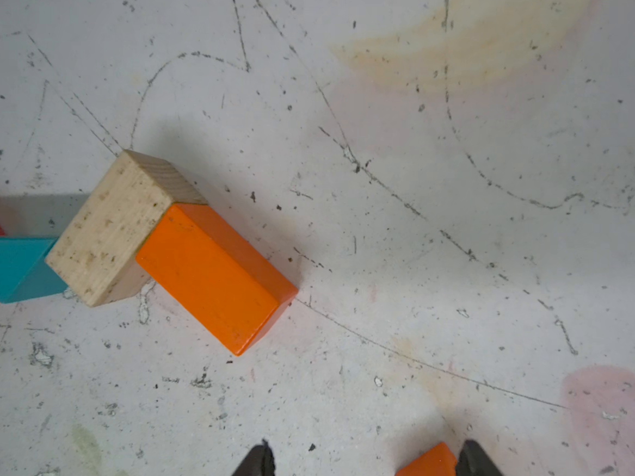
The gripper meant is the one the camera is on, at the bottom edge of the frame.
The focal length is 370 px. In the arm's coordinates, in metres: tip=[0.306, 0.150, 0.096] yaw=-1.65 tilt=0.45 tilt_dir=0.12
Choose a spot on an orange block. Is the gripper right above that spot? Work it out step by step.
Orange block: pixel (193, 255)
Spot straight below the gripper: (379, 366)
Gap right in the image ≈ -0.075 m
Gap up in the image ≈ 0.050 m
Image right, in the arm's axes = (cos(yaw), sin(yaw)) = (cos(-1.65), sin(-1.65)) = (-0.079, -0.997)
Image up, in the arm's axes = (-sin(yaw), cos(yaw)) = (0.997, -0.079)
Move = gap right × image right + gap up × image up = -0.075 × (-0.079, -0.997) + 0.050 × (0.997, -0.079) = (0.056, 0.071) m
Target = tip + move = (0.306, 0.150) + (0.056, 0.071) = (0.362, 0.221) m
Length of the move = √(0.056² + 0.071²) = 0.090 m
Lined up (within 0.02 m)? 0.090 ≥ 0.02, so no
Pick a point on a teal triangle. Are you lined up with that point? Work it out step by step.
Teal triangle: pixel (4, 261)
Spot straight below the gripper: (379, 366)
Gap right in the image ≈ -0.162 m
Gap up in the image ≈ 0.046 m
Image right, in the arm's axes = (cos(yaw), sin(yaw)) = (cos(-1.65), sin(-1.65)) = (-0.079, -0.997)
Image up, in the arm's axes = (-sin(yaw), cos(yaw)) = (0.997, -0.079)
Move = gap right × image right + gap up × image up = -0.162 × (-0.079, -0.997) + 0.046 × (0.997, -0.079) = (0.059, 0.158) m
Target = tip + move = (0.306, 0.150) + (0.059, 0.158) = (0.365, 0.308) m
Length of the move = √(0.059² + 0.158²) = 0.169 m
Lined up (within 0.02 m)? 0.169 ≥ 0.02, so no
